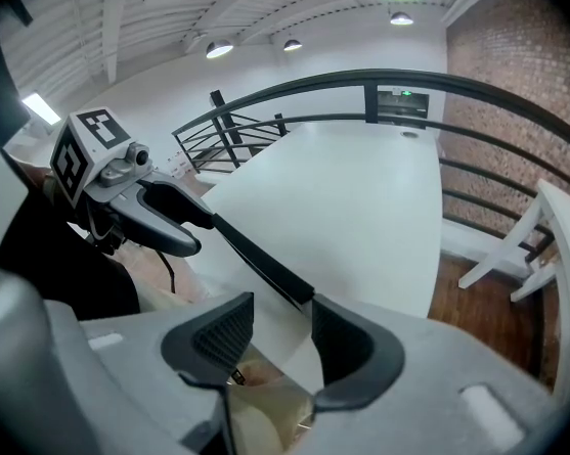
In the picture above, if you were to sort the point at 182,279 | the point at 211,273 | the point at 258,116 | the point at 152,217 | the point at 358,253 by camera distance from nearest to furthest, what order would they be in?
the point at 152,217, the point at 358,253, the point at 211,273, the point at 182,279, the point at 258,116

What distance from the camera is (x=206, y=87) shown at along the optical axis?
105.49 inches

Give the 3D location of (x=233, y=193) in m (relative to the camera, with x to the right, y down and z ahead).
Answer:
(-0.148, -0.097, 0.427)

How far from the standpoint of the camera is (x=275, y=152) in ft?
1.766

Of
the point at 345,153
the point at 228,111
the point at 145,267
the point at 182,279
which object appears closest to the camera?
the point at 345,153

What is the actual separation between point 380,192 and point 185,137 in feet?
12.385

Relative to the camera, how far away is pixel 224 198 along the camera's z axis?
42.3cm

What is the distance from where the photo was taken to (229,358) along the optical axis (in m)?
0.073

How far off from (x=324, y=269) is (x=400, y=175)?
28.5 centimetres

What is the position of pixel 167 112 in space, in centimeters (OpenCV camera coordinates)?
(-258.9, -248.4, 237.3)

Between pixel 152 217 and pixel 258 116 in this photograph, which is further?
pixel 258 116

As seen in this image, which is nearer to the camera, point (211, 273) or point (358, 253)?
point (358, 253)

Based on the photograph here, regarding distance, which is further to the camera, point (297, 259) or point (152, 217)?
point (297, 259)

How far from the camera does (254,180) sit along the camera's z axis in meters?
0.443

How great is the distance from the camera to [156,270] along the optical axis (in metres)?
1.571

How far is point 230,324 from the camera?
3.03 inches

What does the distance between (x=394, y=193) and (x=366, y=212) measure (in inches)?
3.19

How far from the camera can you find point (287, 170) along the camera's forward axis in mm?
431

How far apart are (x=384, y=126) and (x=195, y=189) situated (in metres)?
2.978

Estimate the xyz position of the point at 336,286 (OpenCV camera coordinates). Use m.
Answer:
(0.069, 0.081, 0.199)

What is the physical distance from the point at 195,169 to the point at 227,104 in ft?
6.429

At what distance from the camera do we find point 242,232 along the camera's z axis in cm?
31.5

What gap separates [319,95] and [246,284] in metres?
5.423
